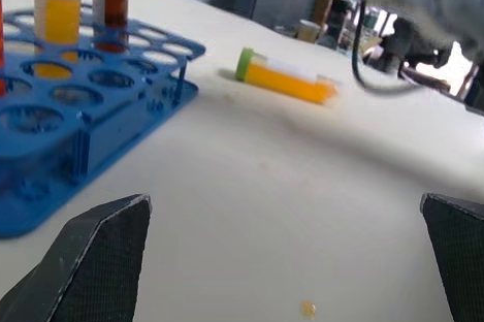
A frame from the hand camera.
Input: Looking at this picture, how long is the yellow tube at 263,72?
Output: 10.5 cm
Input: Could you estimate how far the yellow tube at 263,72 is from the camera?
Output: 43.6 cm
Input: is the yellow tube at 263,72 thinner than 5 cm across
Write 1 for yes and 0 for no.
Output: 1
